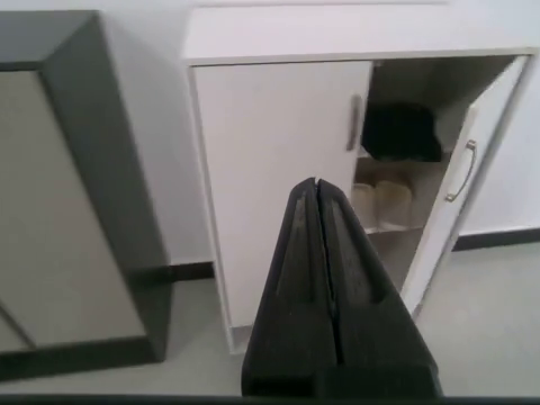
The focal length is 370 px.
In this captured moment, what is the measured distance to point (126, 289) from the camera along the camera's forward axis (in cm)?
66.1

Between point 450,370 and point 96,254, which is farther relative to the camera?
point 450,370

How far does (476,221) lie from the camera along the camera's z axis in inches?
39.58

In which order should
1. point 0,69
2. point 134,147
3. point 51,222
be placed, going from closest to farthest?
point 0,69 → point 51,222 → point 134,147

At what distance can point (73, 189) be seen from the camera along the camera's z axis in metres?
0.52

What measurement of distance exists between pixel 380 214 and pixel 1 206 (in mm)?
631

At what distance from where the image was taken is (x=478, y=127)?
0.52 m

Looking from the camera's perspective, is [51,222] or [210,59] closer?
[210,59]

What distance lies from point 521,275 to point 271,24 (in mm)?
944

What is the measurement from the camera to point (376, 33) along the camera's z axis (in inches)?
19.57

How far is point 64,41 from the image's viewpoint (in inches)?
18.55

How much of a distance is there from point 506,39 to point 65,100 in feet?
1.91

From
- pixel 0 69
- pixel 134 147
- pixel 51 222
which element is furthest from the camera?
pixel 134 147

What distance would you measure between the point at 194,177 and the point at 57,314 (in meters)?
0.36

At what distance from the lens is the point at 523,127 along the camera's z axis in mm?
823

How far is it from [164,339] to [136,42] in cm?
62.7

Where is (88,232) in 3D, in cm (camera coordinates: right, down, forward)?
(-27.5, 4.5, 56.8)

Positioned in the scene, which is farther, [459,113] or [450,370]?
[450,370]

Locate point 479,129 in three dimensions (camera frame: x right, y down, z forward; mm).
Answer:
(310, -107, 527)

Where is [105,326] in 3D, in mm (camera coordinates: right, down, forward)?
(-317, 240, 718)

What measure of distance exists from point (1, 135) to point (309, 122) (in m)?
0.38

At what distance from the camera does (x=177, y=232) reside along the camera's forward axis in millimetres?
911

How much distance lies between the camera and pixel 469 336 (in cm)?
87.2
